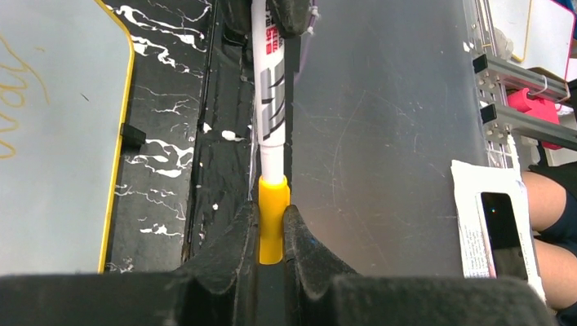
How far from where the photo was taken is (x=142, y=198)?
0.368 meters

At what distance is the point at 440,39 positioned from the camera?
67.9cm

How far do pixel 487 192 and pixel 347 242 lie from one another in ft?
0.984

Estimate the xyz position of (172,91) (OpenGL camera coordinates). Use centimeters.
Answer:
(-13.9, 8.5, -41.6)

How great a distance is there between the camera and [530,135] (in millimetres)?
706

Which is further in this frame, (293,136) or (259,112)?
(293,136)

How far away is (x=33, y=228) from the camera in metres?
0.249

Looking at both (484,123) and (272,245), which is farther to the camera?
(484,123)

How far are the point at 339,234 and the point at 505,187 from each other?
0.360 metres

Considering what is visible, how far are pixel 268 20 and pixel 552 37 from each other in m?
1.554

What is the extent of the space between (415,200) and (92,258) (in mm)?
434

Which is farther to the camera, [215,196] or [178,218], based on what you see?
[215,196]

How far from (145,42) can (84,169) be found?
191 millimetres

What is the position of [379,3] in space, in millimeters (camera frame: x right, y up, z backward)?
(162, 283, -630)

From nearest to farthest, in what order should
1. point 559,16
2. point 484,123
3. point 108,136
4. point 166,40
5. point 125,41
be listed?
point 108,136 < point 125,41 < point 166,40 < point 484,123 < point 559,16

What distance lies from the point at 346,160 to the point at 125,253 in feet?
0.999

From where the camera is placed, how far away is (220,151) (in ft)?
1.390

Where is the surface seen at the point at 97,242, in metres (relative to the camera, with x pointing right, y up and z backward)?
(-0.174, -0.072, -0.312)

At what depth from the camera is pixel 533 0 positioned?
4.224 feet

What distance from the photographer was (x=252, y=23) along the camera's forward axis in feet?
0.368

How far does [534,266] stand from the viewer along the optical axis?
0.605 metres

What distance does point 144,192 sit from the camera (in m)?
0.371

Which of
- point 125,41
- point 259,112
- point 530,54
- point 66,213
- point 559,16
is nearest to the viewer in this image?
point 259,112
